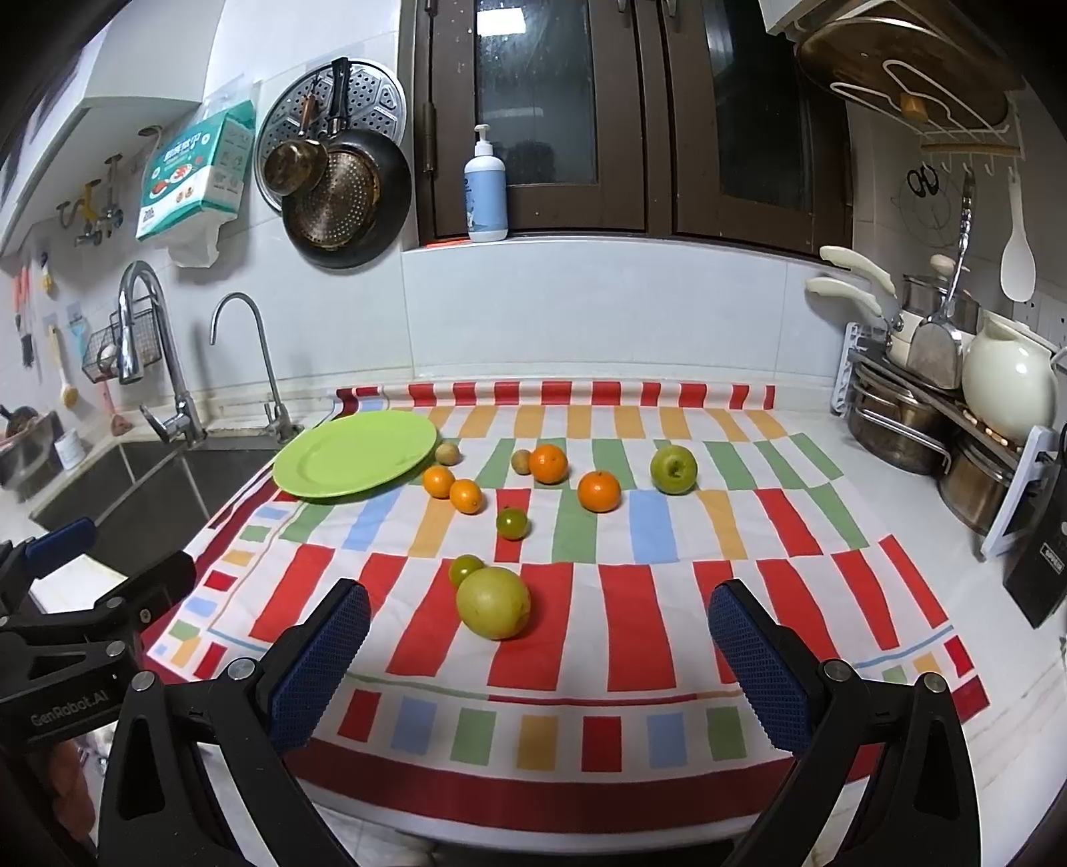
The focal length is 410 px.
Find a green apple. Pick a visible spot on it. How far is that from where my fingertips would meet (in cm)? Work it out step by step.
Where the fingertips would meet: at (542, 572), depth ≈ 12.9 cm
Green apple: at (672, 467), depth ≈ 39.6 cm
Ahead = object depth − fingertip depth = 39.6 − 12.9 = 26.7 cm
Right of the fingertips ≈ 13.2 cm
Down from the fingertips ≈ -2.8 cm
Straight-line distance = √(ahead² + right² + down²) = √(26.7² + 13.2² + (-2.8)²) = 29.9 cm
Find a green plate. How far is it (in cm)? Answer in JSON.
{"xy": [357, 453], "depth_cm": 50.1}
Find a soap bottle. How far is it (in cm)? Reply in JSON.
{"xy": [483, 176], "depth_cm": 48.2}
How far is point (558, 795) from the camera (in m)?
0.17
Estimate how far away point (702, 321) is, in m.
0.56
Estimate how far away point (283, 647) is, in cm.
7.0
